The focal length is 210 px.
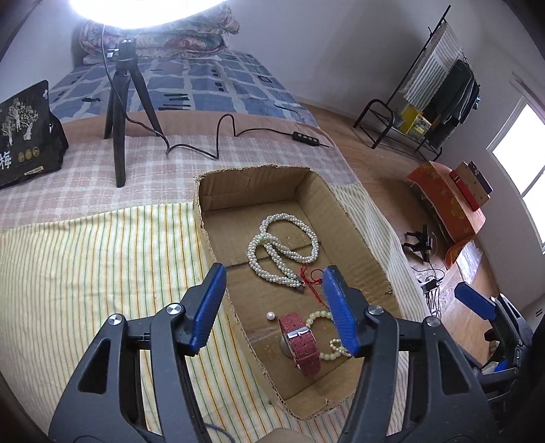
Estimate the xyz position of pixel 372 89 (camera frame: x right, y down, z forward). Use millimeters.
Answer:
(995, -1258, 1652)

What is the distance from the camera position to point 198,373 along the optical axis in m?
0.148

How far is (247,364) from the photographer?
0.171 metres

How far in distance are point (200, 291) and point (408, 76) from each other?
6.613ft

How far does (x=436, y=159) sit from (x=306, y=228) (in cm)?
306.3

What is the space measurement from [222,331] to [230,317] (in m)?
0.030

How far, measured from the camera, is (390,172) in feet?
4.756

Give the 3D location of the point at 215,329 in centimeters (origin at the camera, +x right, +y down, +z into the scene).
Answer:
(-5.8, 11.4, 18.1)

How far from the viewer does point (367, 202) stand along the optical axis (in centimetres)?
40.3

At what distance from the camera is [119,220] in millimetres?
204

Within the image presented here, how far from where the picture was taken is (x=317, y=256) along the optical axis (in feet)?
0.891

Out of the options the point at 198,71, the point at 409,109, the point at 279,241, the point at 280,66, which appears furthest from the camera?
the point at 409,109

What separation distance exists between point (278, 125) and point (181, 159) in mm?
268

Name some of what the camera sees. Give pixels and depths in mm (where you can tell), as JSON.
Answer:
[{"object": "loose pearl", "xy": [270, 316], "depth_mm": 206}, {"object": "red-strap watch", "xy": [301, 344], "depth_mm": 144}, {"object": "black bag", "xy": [27, 136]}, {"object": "long pearl necklace", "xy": [282, 248]}, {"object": "shallow cardboard box", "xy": [354, 235], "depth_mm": 253}, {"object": "black tripod", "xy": [121, 112], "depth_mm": 197}]

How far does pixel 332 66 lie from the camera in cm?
138.8

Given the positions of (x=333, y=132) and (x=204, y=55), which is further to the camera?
(x=333, y=132)

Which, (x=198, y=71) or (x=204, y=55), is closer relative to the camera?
(x=198, y=71)

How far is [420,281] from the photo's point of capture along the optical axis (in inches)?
32.73
